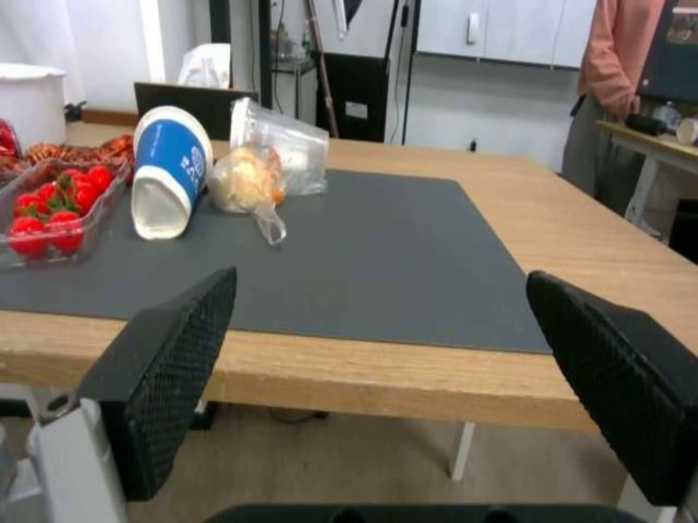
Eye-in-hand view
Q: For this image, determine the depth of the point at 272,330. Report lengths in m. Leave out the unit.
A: 0.266
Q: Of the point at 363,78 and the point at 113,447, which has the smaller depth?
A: point at 113,447
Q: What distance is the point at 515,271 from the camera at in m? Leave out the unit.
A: 0.366
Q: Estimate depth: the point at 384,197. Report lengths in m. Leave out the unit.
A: 0.523
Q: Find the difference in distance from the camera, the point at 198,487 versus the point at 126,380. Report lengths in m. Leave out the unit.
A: 0.909
